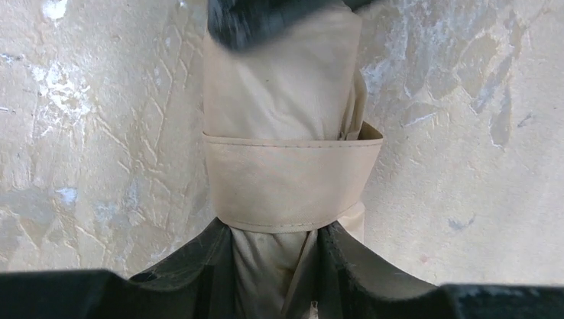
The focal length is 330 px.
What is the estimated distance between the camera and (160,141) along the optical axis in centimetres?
14.9

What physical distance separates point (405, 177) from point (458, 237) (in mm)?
59

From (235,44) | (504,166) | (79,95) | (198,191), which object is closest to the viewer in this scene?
(235,44)

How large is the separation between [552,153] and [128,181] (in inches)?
9.45

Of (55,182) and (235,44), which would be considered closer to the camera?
(235,44)

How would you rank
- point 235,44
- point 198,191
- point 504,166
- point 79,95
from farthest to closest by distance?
point 504,166
point 198,191
point 79,95
point 235,44

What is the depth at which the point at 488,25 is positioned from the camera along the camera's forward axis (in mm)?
168

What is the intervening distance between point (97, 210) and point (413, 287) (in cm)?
13.9

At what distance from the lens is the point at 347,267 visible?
84mm

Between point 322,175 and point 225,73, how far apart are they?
0.044 m

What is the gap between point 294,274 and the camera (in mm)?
114

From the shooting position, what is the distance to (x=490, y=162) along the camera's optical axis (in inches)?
7.55

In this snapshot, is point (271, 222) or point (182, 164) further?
point (182, 164)

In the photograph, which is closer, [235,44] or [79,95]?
[235,44]

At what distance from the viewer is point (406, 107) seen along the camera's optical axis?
0.560 feet

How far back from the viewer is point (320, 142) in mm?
106

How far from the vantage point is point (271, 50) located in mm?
98

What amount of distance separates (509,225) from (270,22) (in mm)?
208

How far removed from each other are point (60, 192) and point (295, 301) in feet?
0.370

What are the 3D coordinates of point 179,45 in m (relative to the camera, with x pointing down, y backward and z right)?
(-0.048, -0.141, -0.043)

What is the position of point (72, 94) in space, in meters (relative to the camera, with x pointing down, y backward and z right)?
(-0.027, -0.136, -0.086)

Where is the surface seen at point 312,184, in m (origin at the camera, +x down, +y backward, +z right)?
(0.008, -0.108, 0.010)

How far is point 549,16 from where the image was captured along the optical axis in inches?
6.87
